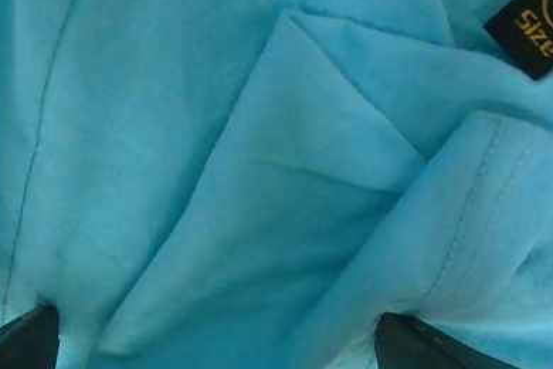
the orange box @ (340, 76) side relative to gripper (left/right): Can't see any orange box
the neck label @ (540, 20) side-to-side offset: Right 0.07 metres
